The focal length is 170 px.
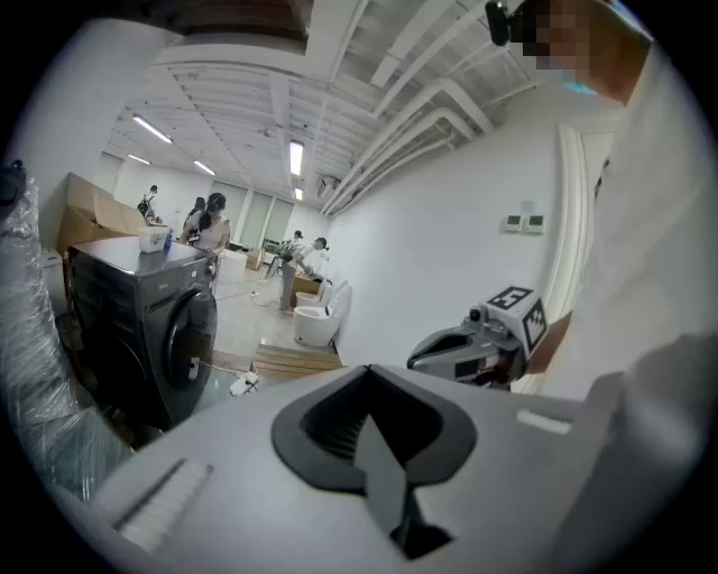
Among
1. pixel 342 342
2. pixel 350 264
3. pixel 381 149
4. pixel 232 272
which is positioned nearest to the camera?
pixel 381 149

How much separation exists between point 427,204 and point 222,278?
4.076 m

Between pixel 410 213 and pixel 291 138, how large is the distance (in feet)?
6.852

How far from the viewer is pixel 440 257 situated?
3.813ft

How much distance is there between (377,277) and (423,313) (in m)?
0.835

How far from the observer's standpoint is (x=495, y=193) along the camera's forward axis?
0.797 meters

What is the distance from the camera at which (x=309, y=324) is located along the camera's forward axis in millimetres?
2229

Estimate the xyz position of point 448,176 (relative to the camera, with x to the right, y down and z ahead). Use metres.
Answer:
(0.717, -0.902, 1.186)

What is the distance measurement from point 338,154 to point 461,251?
2615 mm

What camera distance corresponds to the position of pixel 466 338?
20.7cm

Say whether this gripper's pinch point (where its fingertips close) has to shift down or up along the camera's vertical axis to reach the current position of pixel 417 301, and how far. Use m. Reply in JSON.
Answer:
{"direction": "down", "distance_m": 0.077}

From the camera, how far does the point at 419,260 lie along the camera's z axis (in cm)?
136.3

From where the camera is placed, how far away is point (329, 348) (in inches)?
97.89

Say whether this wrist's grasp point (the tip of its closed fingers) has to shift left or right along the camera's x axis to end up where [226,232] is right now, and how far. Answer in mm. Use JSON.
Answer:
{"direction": "left", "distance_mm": 1482}

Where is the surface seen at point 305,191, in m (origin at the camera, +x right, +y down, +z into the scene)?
(-1.603, -2.646, 4.317)

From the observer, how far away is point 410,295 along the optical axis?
137.0 centimetres

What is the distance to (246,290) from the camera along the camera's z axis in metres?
3.233

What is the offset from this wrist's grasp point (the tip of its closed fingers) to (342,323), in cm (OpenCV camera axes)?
(-30.2, 53.9, 238.8)

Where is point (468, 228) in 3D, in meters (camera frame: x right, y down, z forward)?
(0.691, -0.367, 0.971)

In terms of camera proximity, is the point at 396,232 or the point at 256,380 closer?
the point at 256,380

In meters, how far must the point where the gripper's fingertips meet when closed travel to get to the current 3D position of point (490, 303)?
0.201

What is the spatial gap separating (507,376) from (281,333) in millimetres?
2623

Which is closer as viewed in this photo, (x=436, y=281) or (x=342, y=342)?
(x=436, y=281)

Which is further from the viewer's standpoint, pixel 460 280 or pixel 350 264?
pixel 350 264

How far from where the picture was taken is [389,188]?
7.132 ft

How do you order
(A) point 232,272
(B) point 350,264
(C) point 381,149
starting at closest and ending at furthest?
(C) point 381,149 → (B) point 350,264 → (A) point 232,272

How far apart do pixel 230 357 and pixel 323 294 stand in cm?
200.7
